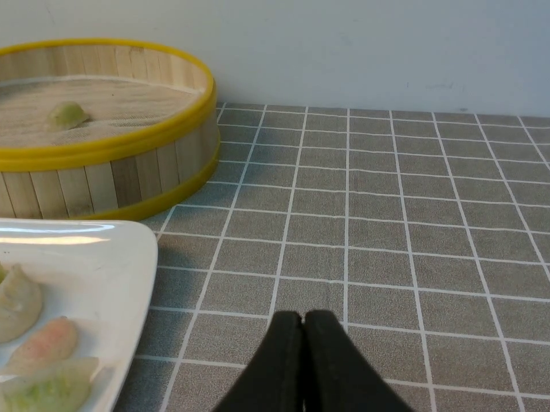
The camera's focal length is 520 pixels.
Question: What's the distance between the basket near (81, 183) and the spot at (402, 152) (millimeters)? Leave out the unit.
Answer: 292

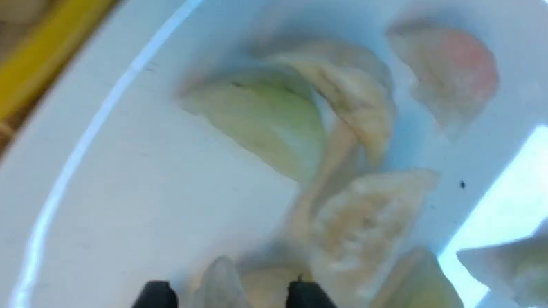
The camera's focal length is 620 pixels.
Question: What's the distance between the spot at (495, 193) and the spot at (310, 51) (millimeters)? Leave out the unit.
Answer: 99

